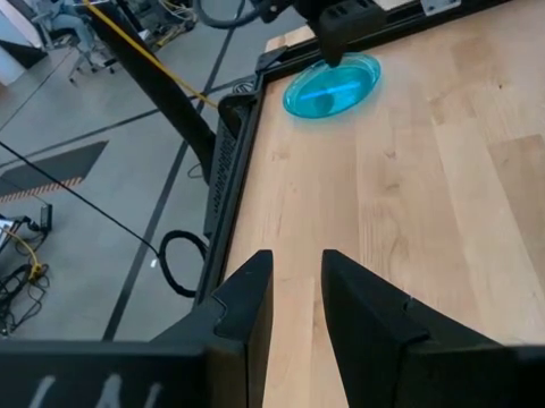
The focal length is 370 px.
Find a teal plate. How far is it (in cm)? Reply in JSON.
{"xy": [327, 88], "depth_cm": 58.8}
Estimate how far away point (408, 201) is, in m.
0.392
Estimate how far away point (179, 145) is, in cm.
263.5
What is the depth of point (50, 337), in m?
1.907
